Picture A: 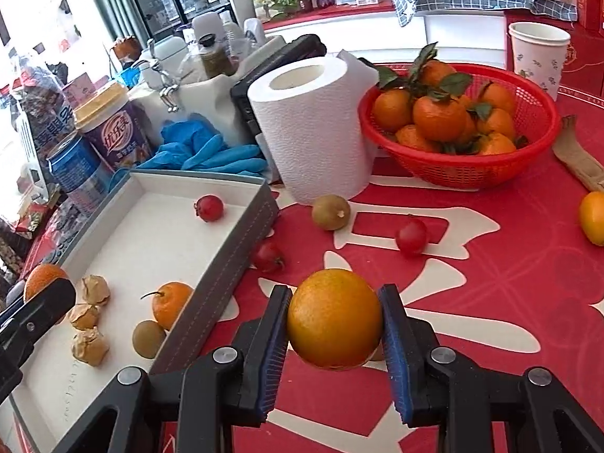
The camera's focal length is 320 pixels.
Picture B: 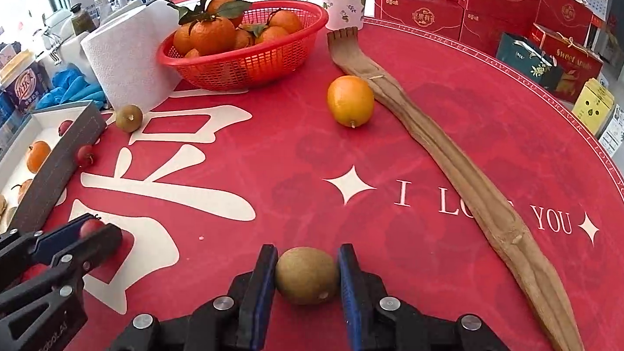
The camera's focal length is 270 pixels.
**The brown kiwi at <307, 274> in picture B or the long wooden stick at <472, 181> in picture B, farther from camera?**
The long wooden stick is further away.

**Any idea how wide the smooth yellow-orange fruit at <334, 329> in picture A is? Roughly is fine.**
Maybe 0.03 m.

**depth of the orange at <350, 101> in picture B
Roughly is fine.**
That's 0.17 m.

